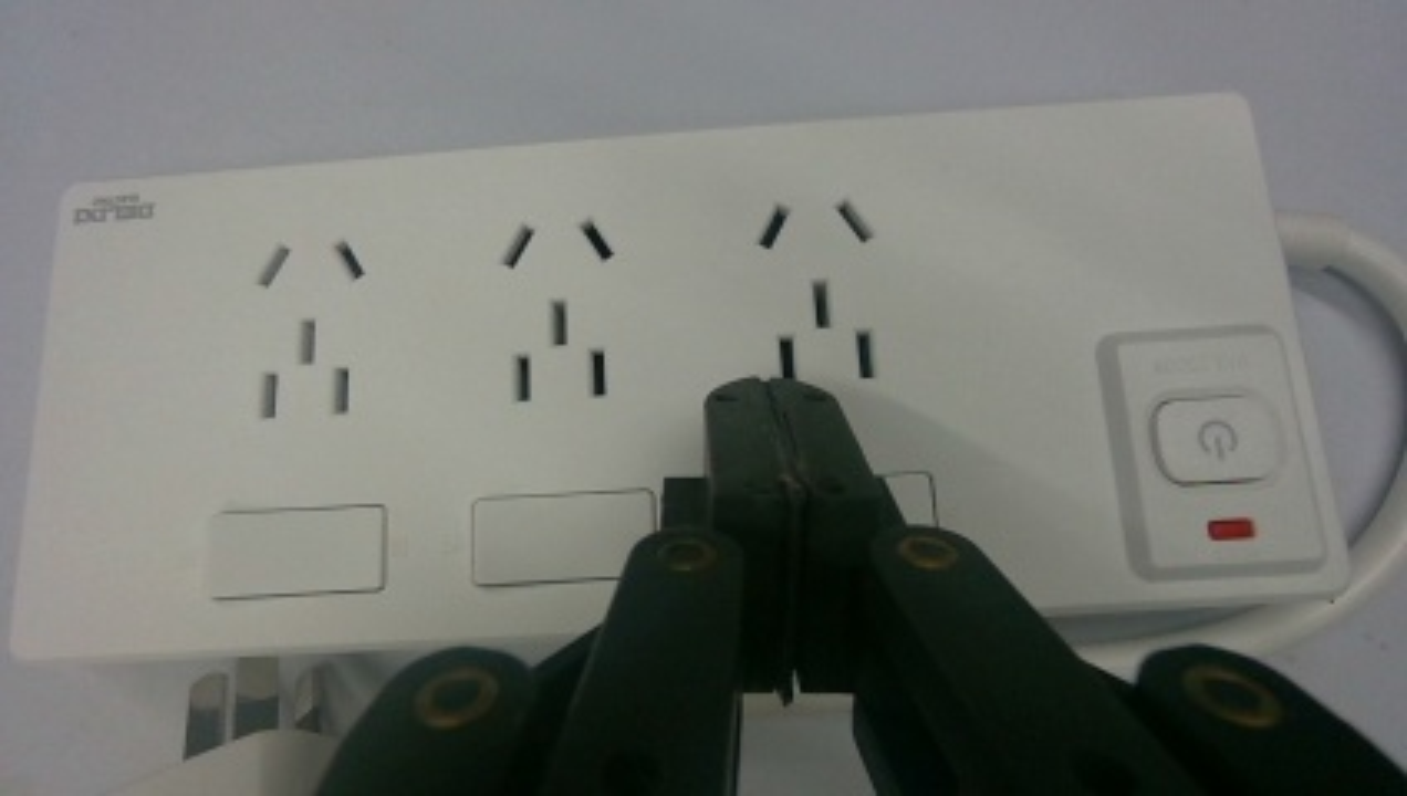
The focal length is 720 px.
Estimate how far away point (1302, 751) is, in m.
0.050
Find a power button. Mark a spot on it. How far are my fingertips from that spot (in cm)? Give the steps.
Where the fingertips would meet: at (759, 439), depth ≈ 11.2 cm
Power button: at (1212, 432), depth ≈ 11.0 cm
Forward = object depth - fingertip depth = 11.0 - 11.2 = -0.2 cm
Right of the fingertips ≈ 7.0 cm
Down from the fingertips ≈ -0.1 cm
Distance = √(forward² + right² + down²) = √((-0.2)² + 7.0² + (-0.1)²) = 7.0 cm
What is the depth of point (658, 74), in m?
0.157
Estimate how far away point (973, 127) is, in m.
0.124
